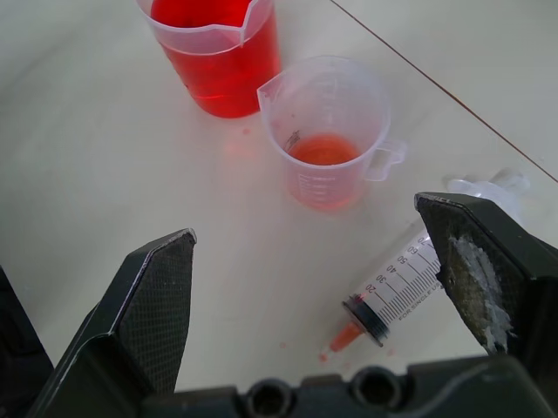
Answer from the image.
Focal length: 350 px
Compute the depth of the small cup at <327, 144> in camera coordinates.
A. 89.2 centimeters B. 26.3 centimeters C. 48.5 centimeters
B
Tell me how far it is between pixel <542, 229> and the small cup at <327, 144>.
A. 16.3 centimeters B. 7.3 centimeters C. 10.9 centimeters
A
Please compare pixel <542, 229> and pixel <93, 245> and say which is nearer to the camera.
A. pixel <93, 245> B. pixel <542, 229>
B
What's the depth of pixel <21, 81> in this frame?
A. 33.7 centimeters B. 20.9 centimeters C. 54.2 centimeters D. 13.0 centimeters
A
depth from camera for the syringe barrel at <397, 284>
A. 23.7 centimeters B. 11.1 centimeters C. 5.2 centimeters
A
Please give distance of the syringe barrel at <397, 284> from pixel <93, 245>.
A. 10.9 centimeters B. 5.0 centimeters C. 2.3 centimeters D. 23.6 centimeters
D
